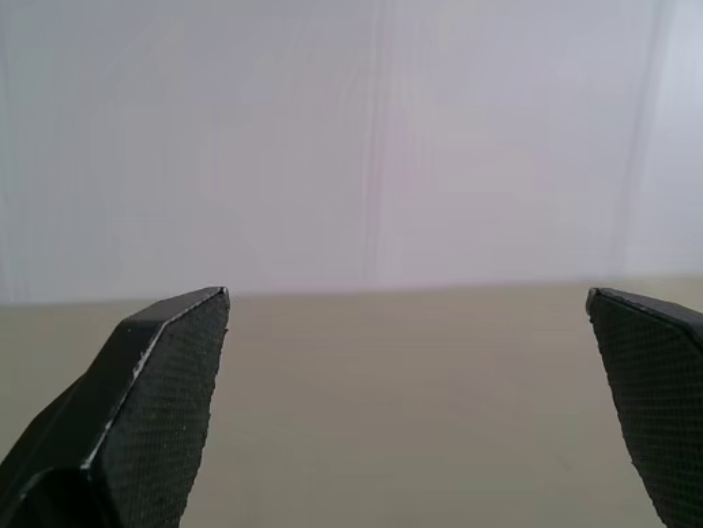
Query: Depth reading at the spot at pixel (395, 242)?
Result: The spot at pixel (395, 242) sits about 29.0 inches away.
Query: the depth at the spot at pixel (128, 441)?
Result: The depth is 2.5 inches.
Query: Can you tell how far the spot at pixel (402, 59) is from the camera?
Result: The spot at pixel (402, 59) sits about 26.7 inches away.
